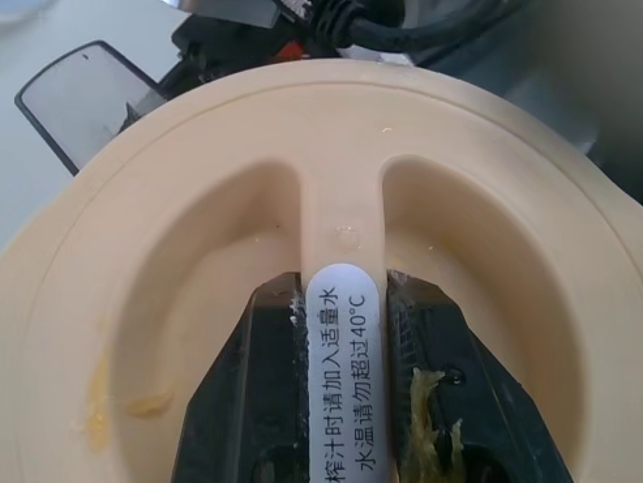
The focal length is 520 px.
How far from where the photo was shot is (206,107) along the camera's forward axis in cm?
11.1

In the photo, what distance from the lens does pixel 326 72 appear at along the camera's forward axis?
0.374 ft

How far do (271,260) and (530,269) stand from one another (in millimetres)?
54

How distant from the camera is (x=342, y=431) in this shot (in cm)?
8.1

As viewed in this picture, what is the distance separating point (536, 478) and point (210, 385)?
41 millimetres

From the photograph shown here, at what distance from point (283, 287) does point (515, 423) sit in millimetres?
42

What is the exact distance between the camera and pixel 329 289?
0.089 meters

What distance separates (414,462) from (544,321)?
51 millimetres

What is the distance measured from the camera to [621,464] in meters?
0.088

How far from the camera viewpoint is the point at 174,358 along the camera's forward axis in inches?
4.23

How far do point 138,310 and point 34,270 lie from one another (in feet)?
0.071

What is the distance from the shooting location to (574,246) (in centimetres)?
10.3

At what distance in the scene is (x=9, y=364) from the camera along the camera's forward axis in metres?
0.092

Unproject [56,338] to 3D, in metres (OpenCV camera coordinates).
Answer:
(-0.050, 0.018, 0.094)

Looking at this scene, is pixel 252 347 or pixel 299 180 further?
pixel 299 180

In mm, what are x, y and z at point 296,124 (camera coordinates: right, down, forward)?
(-5, -25, 109)

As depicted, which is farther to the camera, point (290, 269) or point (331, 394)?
point (290, 269)

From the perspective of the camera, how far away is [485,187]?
106 millimetres

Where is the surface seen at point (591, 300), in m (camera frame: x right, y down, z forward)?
(0.050, 0.011, 0.099)

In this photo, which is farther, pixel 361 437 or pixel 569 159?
pixel 569 159

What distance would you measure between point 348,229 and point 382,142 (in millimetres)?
22
